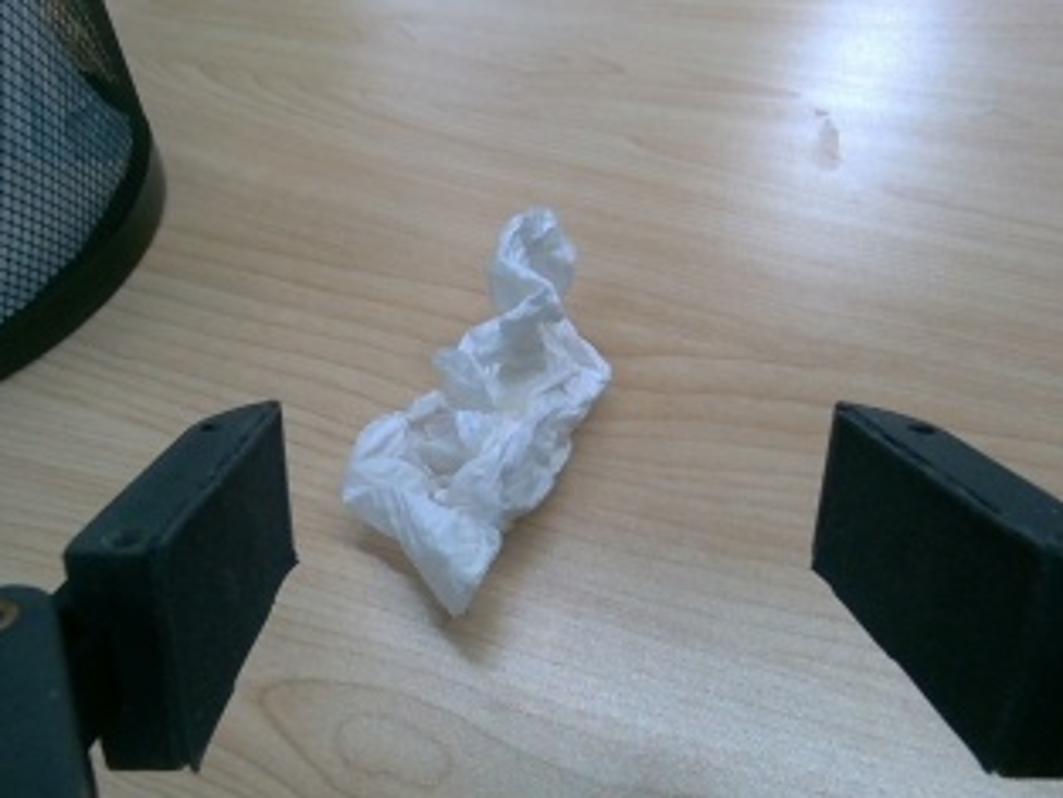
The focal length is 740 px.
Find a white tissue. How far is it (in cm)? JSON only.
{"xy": [456, 463], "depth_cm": 17.8}
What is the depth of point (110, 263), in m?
0.242
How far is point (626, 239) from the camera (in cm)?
24.6
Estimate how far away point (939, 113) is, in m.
0.283
